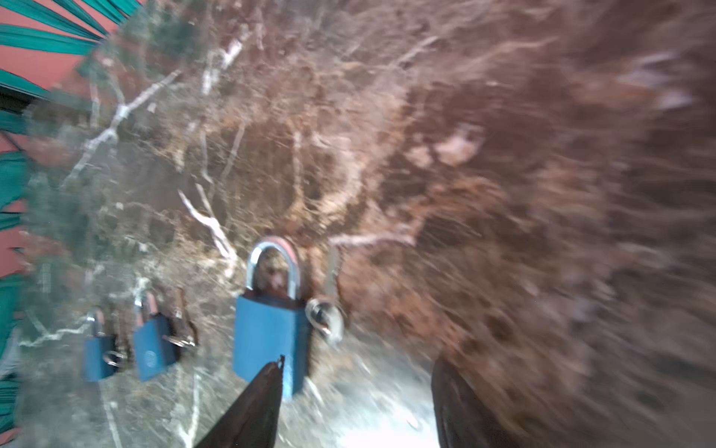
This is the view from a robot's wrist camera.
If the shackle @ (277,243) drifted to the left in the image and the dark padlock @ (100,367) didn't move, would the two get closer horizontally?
Yes

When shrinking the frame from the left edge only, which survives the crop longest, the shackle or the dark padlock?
The shackle

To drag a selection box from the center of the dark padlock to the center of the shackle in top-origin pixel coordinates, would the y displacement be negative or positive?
Negative

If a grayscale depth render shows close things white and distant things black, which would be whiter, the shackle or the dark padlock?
The shackle

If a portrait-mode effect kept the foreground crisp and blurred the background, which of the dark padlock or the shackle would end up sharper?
The shackle

